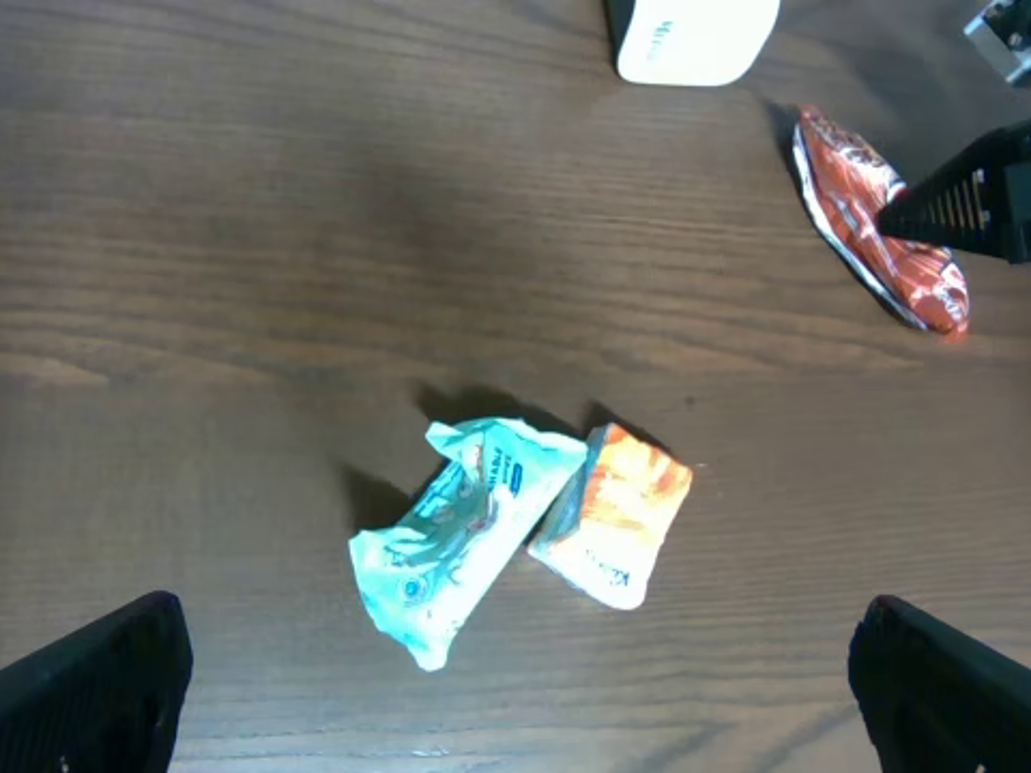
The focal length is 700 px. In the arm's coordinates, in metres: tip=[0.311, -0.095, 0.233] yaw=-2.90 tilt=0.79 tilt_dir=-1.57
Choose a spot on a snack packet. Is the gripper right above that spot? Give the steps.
Snack packet: at (428, 561)
Where the gripper would land: (397, 612)
Offset right in the image: about 0.012 m
Offset up in the image: about 0.021 m
Image right, in the arm's axes = (cos(yaw), sin(yaw)) = (cos(-2.90), sin(-2.90)) = (-0.971, -0.239)
Image up, in the arm's axes = (-sin(yaw), cos(yaw)) = (0.239, -0.971)
Move = offset right * image right + offset up * image up = 0.012 * (-0.971, -0.239) + 0.021 * (0.239, -0.971) = (-0.007, -0.023) m
Target = tip + move = (0.311, -0.095) + (-0.007, -0.023) = (0.304, -0.118) m
Length of the move = sqrt((-0.007)^2 + (-0.023)^2) = 0.024 m
Lined up (within 0.02 m)? 0.024 >= 0.02, so no
